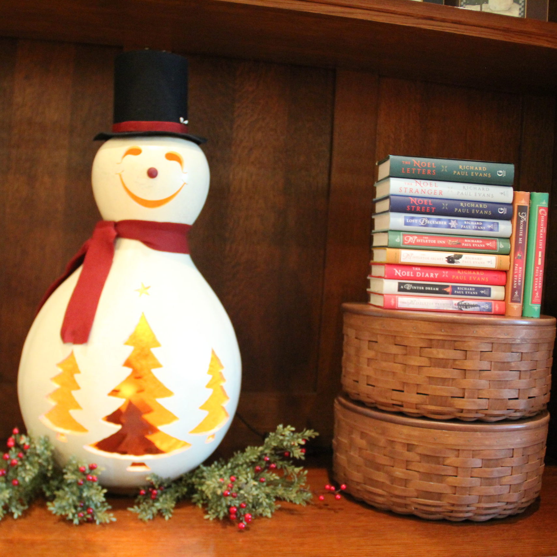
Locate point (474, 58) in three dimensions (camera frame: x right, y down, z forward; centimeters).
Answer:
(37, -41, 104)

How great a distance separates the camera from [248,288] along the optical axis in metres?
1.15

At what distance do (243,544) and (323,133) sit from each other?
788 mm

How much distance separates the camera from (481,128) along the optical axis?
4.01 ft

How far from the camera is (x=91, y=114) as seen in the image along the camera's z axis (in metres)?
1.09

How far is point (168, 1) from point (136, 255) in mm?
405

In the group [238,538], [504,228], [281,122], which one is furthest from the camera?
[281,122]

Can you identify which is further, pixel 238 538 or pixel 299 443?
pixel 299 443

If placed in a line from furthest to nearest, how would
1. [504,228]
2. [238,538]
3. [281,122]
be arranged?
[281,122] > [504,228] > [238,538]

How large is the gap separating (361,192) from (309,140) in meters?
0.15

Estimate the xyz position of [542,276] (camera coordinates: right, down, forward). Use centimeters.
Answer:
(46, 0, 98)

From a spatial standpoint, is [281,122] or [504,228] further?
[281,122]

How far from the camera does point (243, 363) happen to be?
116 centimetres

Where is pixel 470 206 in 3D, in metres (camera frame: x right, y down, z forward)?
(0.33, -0.12, 0.96)

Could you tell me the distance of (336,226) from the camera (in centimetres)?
116

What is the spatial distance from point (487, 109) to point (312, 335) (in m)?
0.63

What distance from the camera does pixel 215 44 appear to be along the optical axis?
1058 mm

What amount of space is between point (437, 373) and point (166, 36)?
0.76 metres

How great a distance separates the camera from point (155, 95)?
2.85 ft

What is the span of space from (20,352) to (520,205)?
965 millimetres

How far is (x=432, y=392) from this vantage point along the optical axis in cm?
86

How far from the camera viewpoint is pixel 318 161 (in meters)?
1.16
